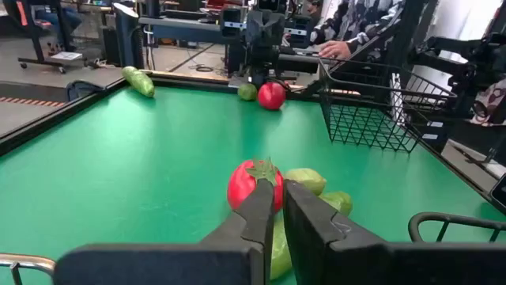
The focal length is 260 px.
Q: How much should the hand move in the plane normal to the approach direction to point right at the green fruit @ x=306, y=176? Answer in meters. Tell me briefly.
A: Move 0.053 meters to the right and 0.091 meters down.
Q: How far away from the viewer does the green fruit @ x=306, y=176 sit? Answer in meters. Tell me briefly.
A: Somewhere near 0.319 meters.
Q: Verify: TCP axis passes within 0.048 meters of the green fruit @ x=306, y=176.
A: No
